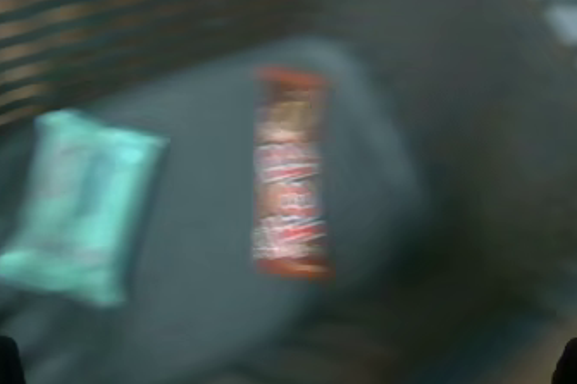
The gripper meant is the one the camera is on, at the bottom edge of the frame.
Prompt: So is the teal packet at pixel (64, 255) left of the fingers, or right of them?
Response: Left

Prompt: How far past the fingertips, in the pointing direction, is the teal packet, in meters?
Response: 0.247 m

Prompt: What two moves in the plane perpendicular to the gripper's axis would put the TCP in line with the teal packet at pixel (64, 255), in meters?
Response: Left by 0.151 m; down by 0.149 m

